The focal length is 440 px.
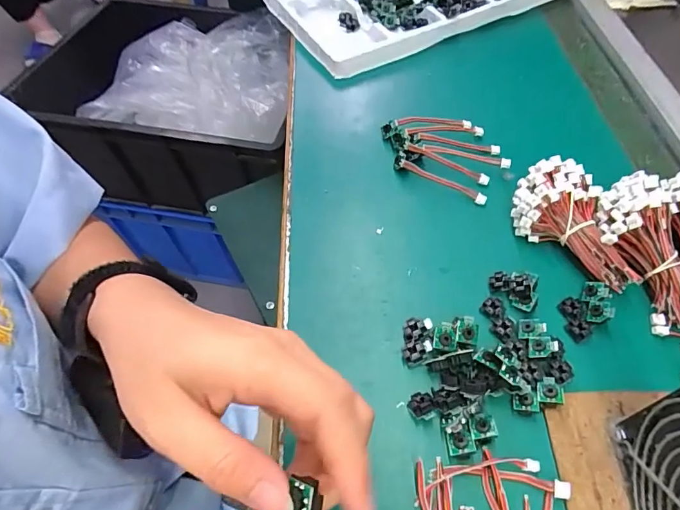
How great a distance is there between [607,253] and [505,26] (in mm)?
349

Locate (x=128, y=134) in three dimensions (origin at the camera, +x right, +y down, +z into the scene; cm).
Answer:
(-35.0, -20.4, 78.2)

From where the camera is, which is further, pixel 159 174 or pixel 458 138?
pixel 159 174

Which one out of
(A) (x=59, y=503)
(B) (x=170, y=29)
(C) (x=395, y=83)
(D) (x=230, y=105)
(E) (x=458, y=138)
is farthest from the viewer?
(B) (x=170, y=29)

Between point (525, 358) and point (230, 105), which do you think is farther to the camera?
point (230, 105)

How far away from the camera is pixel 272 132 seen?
74.2 centimetres

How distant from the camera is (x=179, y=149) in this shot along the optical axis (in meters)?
0.781

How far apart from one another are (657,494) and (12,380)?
307 millimetres

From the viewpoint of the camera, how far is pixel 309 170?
38.1cm

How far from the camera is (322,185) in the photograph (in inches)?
14.66

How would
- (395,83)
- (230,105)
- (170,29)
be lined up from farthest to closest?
(170,29) > (230,105) > (395,83)

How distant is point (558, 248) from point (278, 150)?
1.711ft

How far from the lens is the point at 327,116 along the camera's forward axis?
1.400 feet

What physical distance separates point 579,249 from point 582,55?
29.4cm

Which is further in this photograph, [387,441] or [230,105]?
[230,105]

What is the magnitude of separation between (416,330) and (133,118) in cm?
81.3

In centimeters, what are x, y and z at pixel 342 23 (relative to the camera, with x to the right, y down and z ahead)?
(0.4, -27.3, 51.7)

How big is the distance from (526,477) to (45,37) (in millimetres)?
2152

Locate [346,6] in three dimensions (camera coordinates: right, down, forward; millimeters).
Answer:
(9, -294, 518)

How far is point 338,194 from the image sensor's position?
1.205 feet

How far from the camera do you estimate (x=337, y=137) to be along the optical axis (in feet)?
1.341

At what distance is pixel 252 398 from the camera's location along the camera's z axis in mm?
168

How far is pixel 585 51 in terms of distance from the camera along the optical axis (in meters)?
0.468
